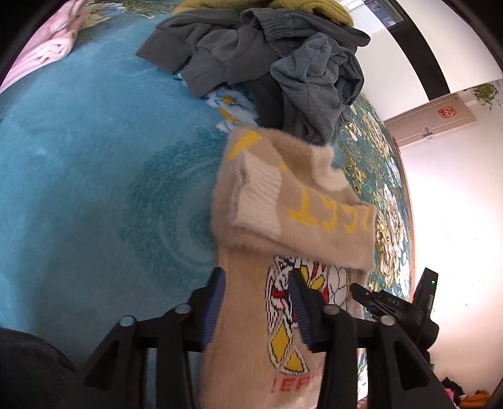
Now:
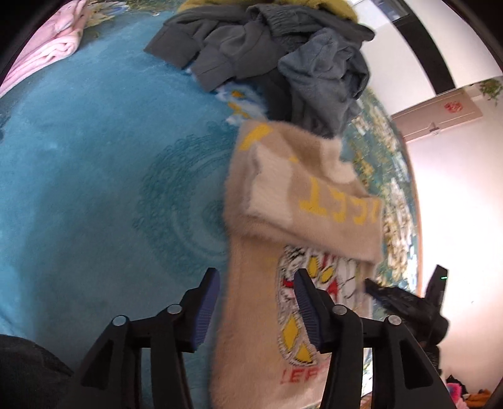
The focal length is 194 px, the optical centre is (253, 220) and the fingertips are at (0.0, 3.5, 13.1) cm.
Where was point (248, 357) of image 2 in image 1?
[237, 367]
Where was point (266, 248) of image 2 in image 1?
[254, 259]
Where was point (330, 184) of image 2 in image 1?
[321, 192]
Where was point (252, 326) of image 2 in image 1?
[242, 337]
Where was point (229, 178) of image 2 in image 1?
[217, 186]
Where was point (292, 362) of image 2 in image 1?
[283, 372]
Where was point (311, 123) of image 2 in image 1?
[302, 130]
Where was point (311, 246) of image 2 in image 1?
[301, 256]
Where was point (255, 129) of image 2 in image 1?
[245, 136]
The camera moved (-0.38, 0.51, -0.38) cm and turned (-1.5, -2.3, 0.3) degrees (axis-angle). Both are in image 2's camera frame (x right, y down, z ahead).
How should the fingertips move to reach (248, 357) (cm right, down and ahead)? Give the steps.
Same point in image 1: (237, 367)
Lens distortion: too large to triangulate
Depth by eye ≈ 17.1 cm
Right of the camera ≈ -0.6 cm
Down from the camera ≈ 14.8 cm
From the fingertips = (right, down, depth) - fingertips = (-0.6, 14.8, 17.1) - (0.0, 3.5, 13.1) = (-0.6, 11.3, 4.0) cm
Would the fingertips close on that exact spot? no
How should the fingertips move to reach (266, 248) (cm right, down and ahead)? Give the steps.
Same point in image 1: (254, 259)
Lens distortion: small
Corrected for the turn = (254, 259) rotated by (1.5, 2.3, -0.3) degrees = (262, 254)
Shift in y = 254 - 248 = 6 px, too small to triangulate
Depth by eye ≈ 21.4 cm
Right of the camera = (x - centre x) * depth / focal length = (266 - 253) * 21.4 / 194 = 1.4 cm
Down from the camera = (y - centre y) * depth / focal length = (248 - 220) * 21.4 / 194 = 3.1 cm
From the fingertips = (right, down, depth) - fingertips = (1.4, 3.1, 21.4) - (0.0, 3.5, 13.1) = (1.4, -0.4, 8.3) cm
Would the fingertips close on that exact spot? no
